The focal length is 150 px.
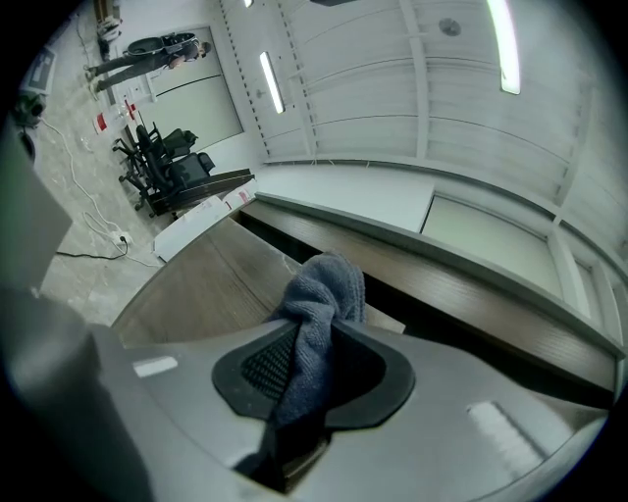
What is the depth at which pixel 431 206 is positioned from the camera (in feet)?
4.163

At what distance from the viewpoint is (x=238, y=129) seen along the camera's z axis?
2.650m

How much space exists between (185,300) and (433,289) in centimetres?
28.8

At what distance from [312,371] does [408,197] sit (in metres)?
1.445

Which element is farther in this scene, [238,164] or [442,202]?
[238,164]

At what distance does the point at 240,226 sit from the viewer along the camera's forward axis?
25.6cm

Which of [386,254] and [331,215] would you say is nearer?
[386,254]

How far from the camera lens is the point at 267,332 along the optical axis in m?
0.077

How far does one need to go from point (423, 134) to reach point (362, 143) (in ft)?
2.885

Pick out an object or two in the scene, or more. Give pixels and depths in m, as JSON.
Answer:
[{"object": "cloth", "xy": [320, 294], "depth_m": 0.108}]

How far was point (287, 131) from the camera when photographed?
2475 mm

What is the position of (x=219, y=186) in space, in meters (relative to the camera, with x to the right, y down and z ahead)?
(-1.565, -0.977, 1.989)

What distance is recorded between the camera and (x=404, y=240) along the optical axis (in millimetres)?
143

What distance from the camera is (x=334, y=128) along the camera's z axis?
193.1 centimetres

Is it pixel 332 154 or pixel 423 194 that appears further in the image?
pixel 332 154

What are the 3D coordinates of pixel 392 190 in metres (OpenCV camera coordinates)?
(0.716, -0.554, 1.279)

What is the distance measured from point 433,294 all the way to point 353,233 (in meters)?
0.107

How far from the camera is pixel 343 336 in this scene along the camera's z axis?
0.274ft
